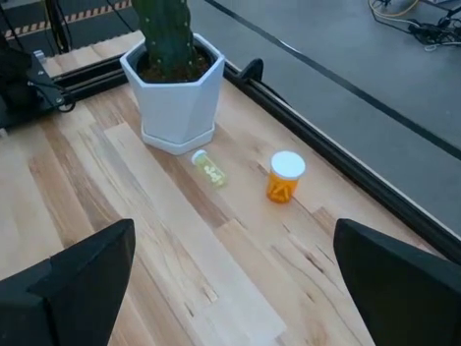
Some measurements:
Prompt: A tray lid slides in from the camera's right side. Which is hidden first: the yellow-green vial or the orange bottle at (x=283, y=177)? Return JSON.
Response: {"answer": "the orange bottle"}

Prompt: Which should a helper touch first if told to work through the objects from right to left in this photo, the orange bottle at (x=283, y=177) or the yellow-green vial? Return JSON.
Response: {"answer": "the orange bottle"}

